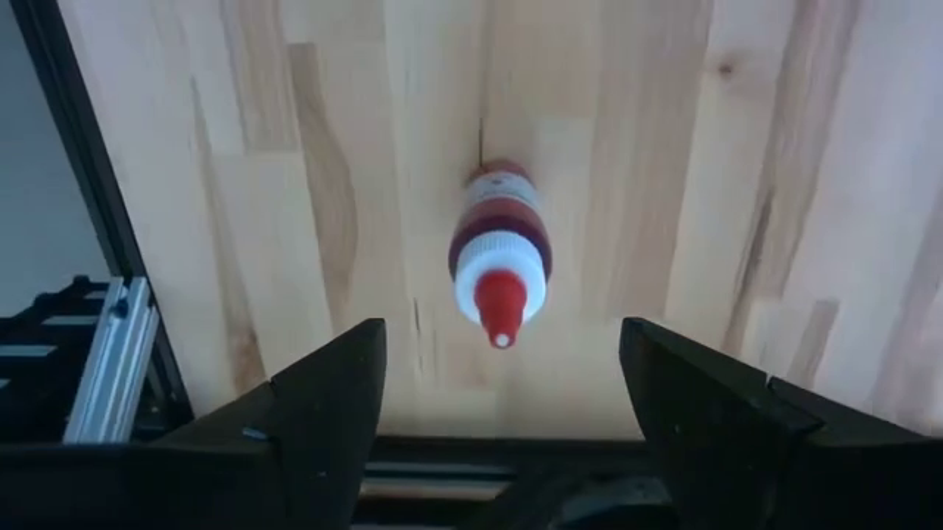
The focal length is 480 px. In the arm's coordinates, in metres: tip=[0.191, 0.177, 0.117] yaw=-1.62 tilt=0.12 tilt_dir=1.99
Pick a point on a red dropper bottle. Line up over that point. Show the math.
Red dropper bottle: at (500, 255)
Going straight down, the gripper lands at: (518, 309)
Offset right in the picture: about -0.006 m
Offset up in the picture: about 0.007 m
Picture right, in the arm's axes = (cos(yaw), sin(yaw)) = (cos(-1.62), sin(-1.62)) = (-0.049, -0.999)
Picture up, in the arm's axes = (-sin(yaw), cos(yaw)) = (0.999, -0.049)
Move = offset right * picture right + offset up * picture up = -0.006 * (-0.049, -0.999) + 0.007 * (0.999, -0.049) = (0.007, 0.006) m
Target = tip + move = (0.191, 0.177) + (0.007, 0.006) = (0.198, 0.183) m
Length of the move = sqrt(0.007^2 + 0.006^2) = 0.009 m
Lined up before moving (within 0.02 m)? 0.009 < 0.02, so yes
